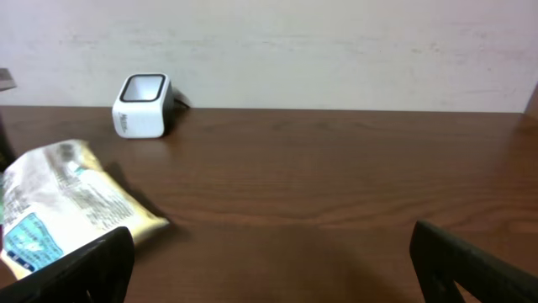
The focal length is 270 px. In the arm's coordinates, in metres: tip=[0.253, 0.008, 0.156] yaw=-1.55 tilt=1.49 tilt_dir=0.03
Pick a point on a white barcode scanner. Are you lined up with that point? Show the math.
White barcode scanner: pixel (143, 108)
Spot straight below the gripper: below the image
Gap right in the image ≈ -0.217 m
Gap up in the image ≈ 0.374 m
Image right, in the arm's axes = (cos(yaw), sin(yaw)) = (cos(-1.55), sin(-1.55)) = (0.021, -1.000)
Image up, in the arm's axes = (-sin(yaw), cos(yaw)) = (1.000, 0.021)
Move = gap right × image right + gap up × image up = -0.217 × (0.021, -1.000) + 0.374 × (1.000, 0.021) = (0.369, 0.225) m
Goal = tip + move = (0.253, 0.008) + (0.369, 0.225) = (0.622, 0.233) m
Length of the move = √(0.369² + 0.225²) = 0.432 m
Lined up (within 0.02 m)? 0.432 ≥ 0.02, so no
